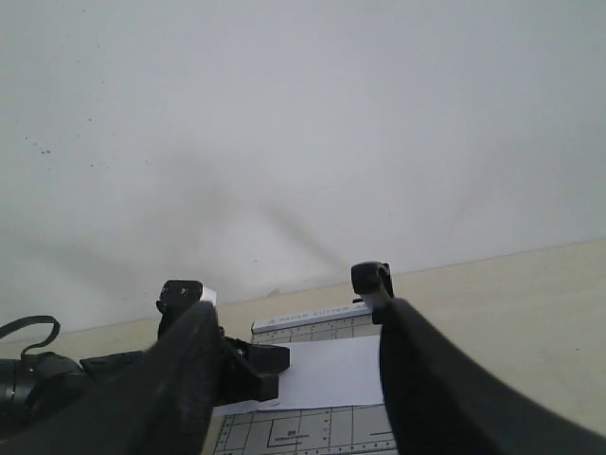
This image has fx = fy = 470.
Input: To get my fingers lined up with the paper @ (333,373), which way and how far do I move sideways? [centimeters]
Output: 3.8 cm to the right to line up with the paper @ (333,373).
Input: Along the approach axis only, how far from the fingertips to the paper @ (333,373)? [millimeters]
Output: Still 302 mm.
